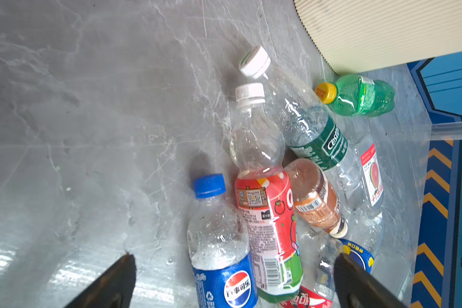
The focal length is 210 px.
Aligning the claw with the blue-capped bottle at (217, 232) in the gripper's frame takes 0.015 m to the left and 0.058 m down.
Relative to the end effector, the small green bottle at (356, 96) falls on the right.
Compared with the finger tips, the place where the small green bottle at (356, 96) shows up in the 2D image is higher.
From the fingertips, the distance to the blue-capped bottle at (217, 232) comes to 0.093 m.
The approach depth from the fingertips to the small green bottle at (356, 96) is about 0.264 m.
